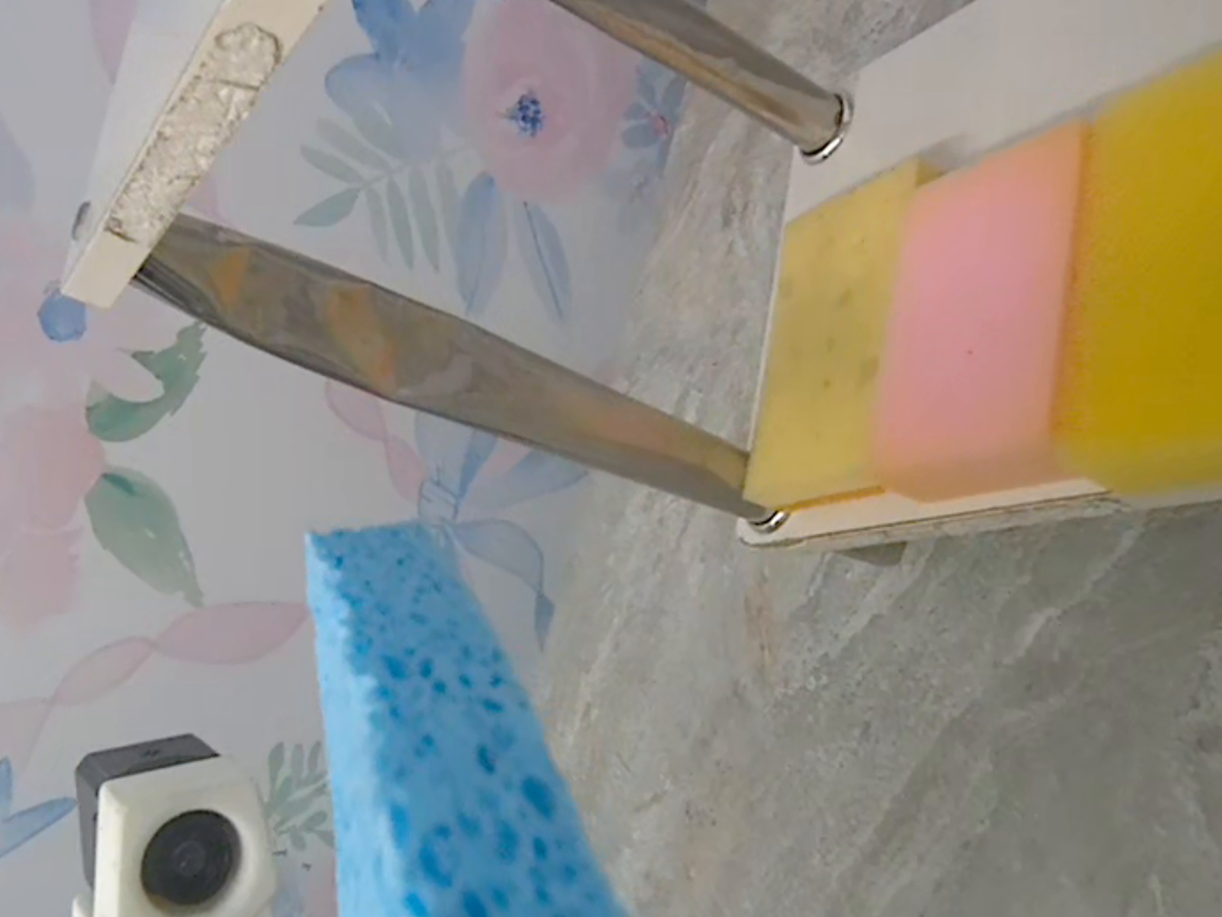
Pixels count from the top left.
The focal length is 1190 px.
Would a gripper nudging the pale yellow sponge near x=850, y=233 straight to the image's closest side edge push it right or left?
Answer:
right
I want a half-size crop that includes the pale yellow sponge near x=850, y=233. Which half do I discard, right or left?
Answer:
left
